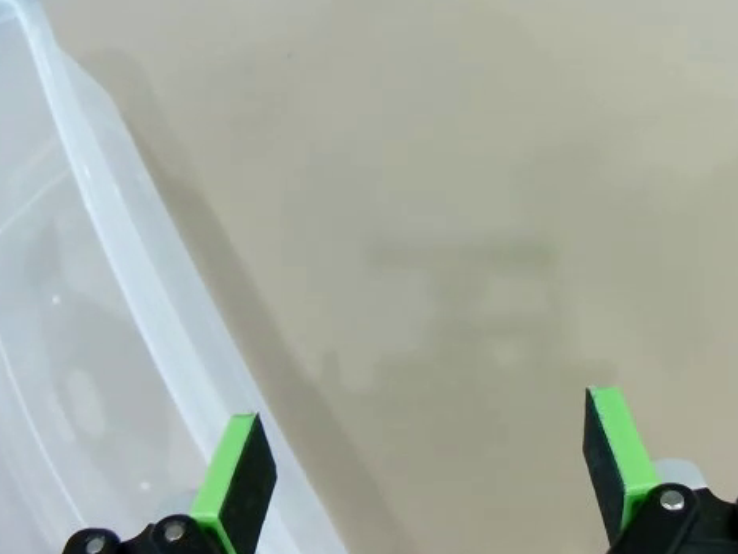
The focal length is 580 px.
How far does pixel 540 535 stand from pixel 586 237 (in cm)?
14.5

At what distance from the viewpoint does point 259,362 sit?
0.272 m

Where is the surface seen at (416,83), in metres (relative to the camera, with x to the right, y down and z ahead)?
(0.022, -0.093, 0.266)

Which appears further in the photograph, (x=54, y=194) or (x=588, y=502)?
(x=54, y=194)

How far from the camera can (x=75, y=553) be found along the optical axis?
10.2cm

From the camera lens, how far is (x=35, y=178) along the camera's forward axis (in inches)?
11.76

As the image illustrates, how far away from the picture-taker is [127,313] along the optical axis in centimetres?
28.3

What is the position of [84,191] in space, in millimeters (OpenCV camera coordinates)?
(-99, -28, 181)

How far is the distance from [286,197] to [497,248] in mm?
103

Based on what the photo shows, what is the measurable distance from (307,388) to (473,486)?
91 mm

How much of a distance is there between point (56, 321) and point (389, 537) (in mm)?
213

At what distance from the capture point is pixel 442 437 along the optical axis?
258mm

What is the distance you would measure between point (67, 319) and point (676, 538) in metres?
0.304

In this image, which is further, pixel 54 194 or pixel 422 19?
pixel 54 194

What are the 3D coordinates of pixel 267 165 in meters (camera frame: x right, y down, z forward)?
(-0.050, -0.054, 0.277)

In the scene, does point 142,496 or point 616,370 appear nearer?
point 616,370

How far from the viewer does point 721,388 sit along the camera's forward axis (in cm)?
23.8

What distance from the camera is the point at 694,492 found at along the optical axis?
0.296 feet

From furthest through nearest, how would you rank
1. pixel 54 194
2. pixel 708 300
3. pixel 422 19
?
pixel 54 194 > pixel 422 19 > pixel 708 300

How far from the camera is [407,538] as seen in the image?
25.9cm

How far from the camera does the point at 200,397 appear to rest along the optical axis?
0.578 feet

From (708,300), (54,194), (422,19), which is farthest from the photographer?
(54,194)
